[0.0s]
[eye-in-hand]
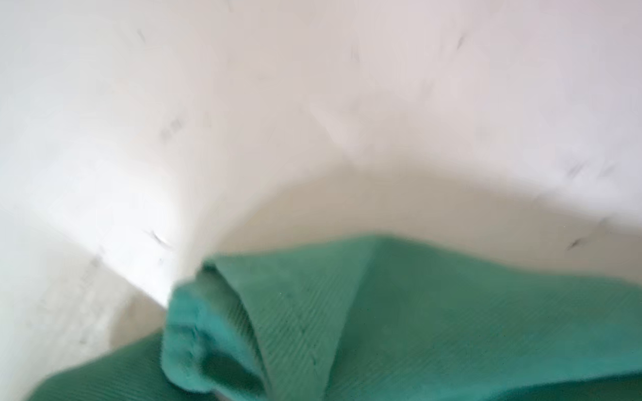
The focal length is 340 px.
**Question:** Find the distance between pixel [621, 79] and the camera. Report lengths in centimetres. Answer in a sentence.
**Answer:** Pixel [621, 79] sits about 15.8 cm away.

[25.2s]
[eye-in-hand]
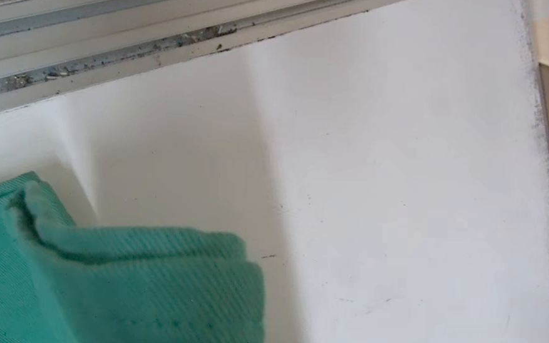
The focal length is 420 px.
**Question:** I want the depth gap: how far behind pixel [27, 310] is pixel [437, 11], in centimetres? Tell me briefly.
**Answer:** Roughly 19.4 cm.

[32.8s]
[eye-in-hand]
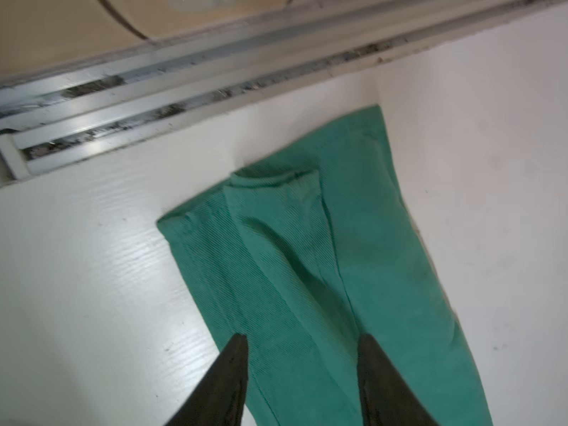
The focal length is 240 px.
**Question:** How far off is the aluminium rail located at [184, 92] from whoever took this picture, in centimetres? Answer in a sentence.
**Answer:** It's about 19.3 cm away.

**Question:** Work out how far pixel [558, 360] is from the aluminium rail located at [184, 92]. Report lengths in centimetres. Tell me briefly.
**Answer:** About 52.0 cm, straight-line.

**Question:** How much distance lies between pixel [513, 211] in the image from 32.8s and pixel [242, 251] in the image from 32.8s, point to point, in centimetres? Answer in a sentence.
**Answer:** I'd say 28.6 cm.

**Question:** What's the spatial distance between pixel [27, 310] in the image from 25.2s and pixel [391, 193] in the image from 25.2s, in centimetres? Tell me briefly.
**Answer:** approx 30.0 cm

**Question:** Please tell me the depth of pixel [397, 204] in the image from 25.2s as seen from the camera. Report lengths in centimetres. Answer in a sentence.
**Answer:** Pixel [397, 204] in the image from 25.2s sits about 38.9 cm away.

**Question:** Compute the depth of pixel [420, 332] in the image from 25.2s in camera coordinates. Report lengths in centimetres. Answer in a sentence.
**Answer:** It's roughly 39.6 cm from the lens.

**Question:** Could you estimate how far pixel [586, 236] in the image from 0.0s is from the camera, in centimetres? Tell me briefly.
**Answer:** About 15.8 cm.

